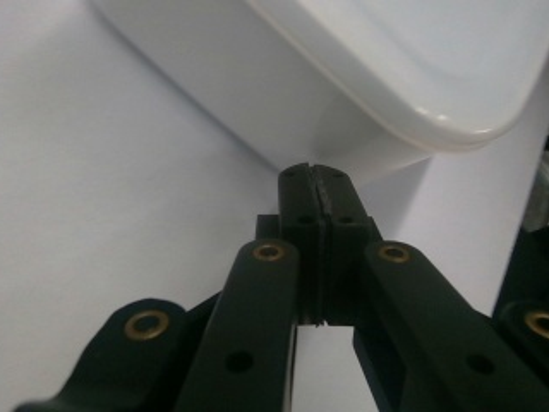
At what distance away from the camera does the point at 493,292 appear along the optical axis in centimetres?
15.7

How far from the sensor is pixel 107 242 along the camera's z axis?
10.6 centimetres

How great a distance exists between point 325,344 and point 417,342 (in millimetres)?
74

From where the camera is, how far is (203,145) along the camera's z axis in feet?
0.407

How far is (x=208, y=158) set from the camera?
12.4cm

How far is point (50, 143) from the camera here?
0.107 meters

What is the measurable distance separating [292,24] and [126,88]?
72mm

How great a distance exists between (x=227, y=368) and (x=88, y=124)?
0.299ft

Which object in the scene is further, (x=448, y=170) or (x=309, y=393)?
(x=448, y=170)

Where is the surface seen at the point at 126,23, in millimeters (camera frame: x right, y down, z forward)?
(-45, -56, 115)

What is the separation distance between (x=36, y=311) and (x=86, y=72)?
0.231 feet

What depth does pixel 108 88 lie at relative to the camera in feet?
0.384

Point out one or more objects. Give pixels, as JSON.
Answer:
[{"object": "container", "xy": [265, 95]}]

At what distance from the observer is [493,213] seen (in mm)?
169

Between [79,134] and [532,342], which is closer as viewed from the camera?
[532,342]

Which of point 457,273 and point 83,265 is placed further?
point 457,273

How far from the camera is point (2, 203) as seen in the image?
9.9 centimetres

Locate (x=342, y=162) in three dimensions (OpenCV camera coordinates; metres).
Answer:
(0.019, -0.012, 0.102)
